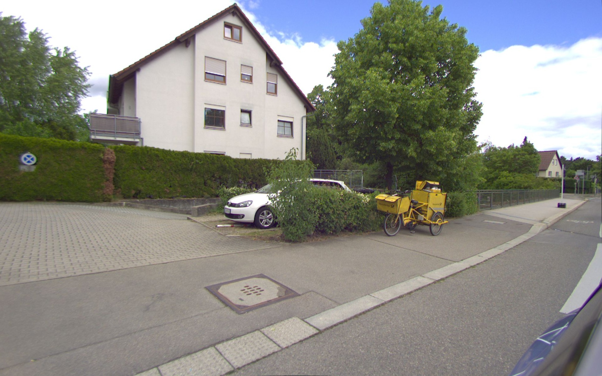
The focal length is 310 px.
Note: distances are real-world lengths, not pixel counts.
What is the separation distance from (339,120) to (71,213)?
32.2 feet

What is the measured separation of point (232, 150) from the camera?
63.2ft

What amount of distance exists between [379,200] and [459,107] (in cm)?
652

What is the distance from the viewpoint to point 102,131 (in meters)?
15.5

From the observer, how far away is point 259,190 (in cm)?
1049

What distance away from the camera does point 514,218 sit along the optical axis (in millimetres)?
12985

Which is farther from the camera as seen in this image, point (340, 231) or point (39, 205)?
point (39, 205)

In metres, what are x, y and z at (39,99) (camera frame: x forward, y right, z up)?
(34.49, -28.51, 9.03)

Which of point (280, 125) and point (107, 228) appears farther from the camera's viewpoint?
point (280, 125)

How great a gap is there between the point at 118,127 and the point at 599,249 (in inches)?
746

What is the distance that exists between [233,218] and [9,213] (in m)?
6.48

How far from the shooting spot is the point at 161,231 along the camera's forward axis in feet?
25.3

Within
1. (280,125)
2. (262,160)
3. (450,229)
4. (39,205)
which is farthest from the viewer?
(280,125)

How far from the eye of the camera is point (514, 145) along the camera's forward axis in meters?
56.4

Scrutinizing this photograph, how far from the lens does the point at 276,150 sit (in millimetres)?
21351

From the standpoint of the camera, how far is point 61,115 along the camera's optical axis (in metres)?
36.1

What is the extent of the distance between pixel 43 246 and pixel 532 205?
2632 cm

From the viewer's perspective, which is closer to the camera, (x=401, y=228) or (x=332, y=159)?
(x=401, y=228)

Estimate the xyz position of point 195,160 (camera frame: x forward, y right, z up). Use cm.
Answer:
(1572, -513, 114)

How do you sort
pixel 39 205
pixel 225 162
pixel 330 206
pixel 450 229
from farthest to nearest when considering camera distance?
pixel 225 162 > pixel 39 205 > pixel 450 229 > pixel 330 206

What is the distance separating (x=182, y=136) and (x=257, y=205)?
36.9ft

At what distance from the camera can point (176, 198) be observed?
49.5 ft

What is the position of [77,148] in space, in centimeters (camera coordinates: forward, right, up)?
(1252, -884, 138)
